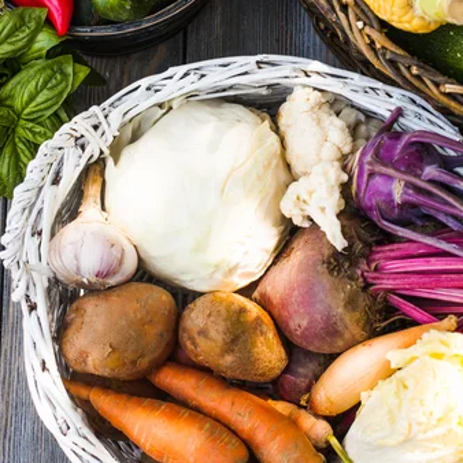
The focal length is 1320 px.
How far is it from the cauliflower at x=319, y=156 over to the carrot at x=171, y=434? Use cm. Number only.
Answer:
26.8
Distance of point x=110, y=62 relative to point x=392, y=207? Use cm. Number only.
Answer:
34.8
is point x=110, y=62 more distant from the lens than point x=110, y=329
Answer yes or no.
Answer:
Yes
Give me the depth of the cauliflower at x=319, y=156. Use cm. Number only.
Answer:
114.5
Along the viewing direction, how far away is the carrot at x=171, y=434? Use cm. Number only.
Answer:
112.0
